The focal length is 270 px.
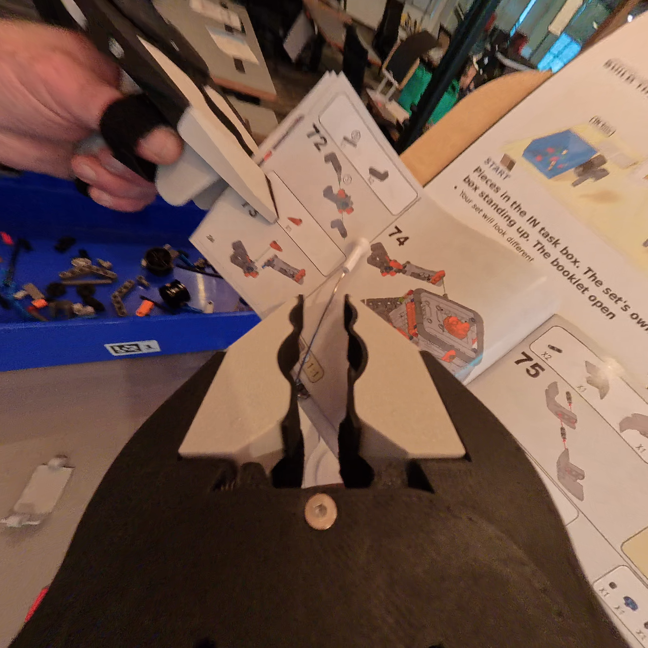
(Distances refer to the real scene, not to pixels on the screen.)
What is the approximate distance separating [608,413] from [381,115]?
8.665 ft

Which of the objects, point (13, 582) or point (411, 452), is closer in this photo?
point (411, 452)

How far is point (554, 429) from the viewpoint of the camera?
133mm

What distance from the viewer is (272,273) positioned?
0.574 ft

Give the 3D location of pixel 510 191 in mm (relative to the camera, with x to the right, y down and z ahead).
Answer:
(102, -72, 148)

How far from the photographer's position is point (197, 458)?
0.062 m

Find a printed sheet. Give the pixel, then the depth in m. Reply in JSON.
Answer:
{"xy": [547, 196], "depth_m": 0.144}

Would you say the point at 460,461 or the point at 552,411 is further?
the point at 552,411

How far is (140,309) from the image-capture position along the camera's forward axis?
1.014 feet

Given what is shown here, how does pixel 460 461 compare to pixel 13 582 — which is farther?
pixel 13 582

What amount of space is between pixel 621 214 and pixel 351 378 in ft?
0.519

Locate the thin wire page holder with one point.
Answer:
(356, 254)

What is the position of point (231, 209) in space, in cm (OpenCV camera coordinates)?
(-6.2, -7.6, 18.2)

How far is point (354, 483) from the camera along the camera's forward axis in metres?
0.218

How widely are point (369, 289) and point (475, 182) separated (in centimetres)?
8.5

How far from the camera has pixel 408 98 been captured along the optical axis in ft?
7.728

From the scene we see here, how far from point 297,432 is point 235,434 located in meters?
0.022

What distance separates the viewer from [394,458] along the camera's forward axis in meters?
0.065

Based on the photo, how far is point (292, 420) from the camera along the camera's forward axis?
2.83 inches
